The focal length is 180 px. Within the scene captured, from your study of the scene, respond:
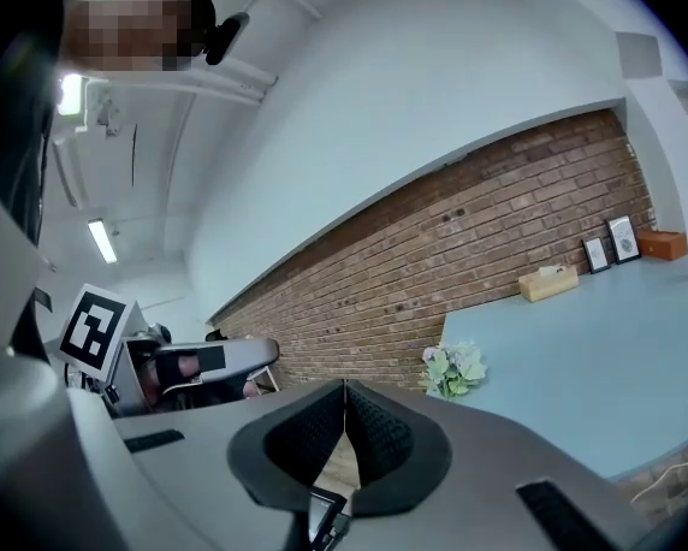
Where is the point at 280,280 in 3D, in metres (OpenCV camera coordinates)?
(-0.557, 0.044, 1.553)

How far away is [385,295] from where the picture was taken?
1029 mm

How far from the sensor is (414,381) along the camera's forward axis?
1009 millimetres

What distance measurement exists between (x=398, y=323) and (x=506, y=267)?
2.081ft

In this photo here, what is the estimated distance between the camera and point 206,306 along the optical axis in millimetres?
2819

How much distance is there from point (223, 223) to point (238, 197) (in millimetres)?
468

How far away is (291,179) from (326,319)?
3.296 feet

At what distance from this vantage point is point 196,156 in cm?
161.9

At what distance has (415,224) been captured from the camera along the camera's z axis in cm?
86.8

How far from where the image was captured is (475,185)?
0.68 metres

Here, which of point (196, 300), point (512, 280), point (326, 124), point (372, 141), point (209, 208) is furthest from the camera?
point (196, 300)

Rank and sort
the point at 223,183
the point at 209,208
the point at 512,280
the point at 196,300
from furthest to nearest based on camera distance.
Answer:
1. the point at 196,300
2. the point at 209,208
3. the point at 223,183
4. the point at 512,280

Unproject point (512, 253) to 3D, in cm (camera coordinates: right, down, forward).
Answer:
(74.8, -11.2, 63.2)

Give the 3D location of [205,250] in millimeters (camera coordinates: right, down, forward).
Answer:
(-2033, -390, 2298)

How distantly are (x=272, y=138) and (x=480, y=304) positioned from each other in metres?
1.70

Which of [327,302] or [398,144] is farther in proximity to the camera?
[327,302]

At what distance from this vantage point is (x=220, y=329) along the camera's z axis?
9.769 ft

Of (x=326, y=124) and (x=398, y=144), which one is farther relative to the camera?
(x=326, y=124)

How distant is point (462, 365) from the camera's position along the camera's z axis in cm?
33.4

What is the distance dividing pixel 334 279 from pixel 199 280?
9.857ft

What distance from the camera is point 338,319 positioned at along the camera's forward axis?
1.26 metres

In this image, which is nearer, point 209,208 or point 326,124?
point 326,124

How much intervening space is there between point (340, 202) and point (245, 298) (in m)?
1.73
